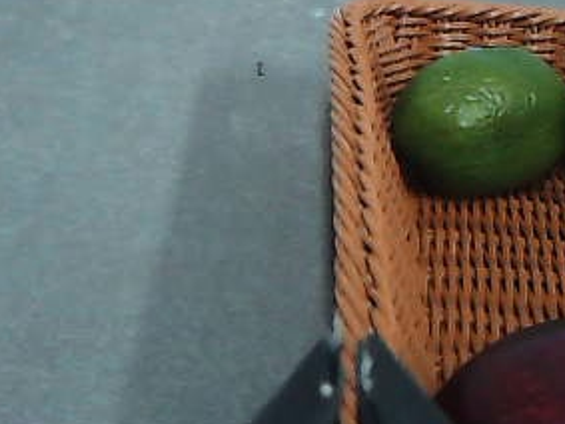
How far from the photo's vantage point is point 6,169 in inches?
14.95

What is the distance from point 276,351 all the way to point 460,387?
0.095m

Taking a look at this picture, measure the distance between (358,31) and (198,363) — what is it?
0.146m

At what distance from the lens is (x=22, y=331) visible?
305 mm

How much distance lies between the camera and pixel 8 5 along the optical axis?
0.512m

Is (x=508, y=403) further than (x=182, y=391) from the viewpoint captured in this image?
No

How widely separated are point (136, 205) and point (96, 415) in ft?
0.354

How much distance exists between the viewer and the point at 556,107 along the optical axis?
13.65 inches

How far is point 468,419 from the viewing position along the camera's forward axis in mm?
212

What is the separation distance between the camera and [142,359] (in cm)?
29.8

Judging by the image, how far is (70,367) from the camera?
294 millimetres

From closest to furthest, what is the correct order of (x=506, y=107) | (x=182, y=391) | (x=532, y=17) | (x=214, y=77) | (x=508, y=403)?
(x=508, y=403) → (x=182, y=391) → (x=506, y=107) → (x=532, y=17) → (x=214, y=77)

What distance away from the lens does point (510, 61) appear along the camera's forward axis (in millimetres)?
348

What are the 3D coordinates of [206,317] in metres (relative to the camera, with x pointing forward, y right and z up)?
(0.315, -0.026, -0.035)

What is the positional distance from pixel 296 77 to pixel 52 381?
23.1 cm

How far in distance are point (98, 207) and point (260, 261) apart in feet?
0.229

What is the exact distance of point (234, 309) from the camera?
32.0cm

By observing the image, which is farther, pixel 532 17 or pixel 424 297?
pixel 532 17

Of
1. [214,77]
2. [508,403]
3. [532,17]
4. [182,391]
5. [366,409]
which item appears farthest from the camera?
[214,77]

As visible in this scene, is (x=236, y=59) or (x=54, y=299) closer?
(x=54, y=299)

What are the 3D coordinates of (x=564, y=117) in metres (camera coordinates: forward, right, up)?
(0.350, 0.111, 0.037)

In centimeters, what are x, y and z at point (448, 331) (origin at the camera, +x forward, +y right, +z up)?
(30.0, 5.5, -3.9)

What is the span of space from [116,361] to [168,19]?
26.9 cm
